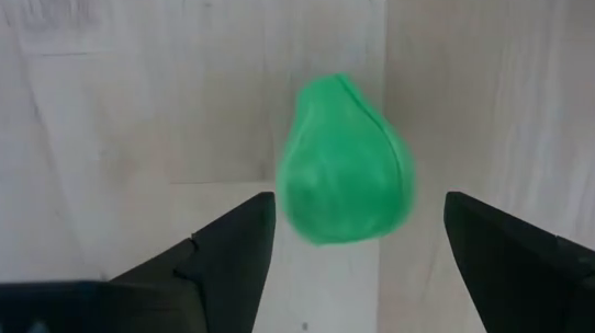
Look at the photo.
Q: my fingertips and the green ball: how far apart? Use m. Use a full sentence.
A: The Euclidean distance from the gripper fingertips to the green ball is 0.016 metres.
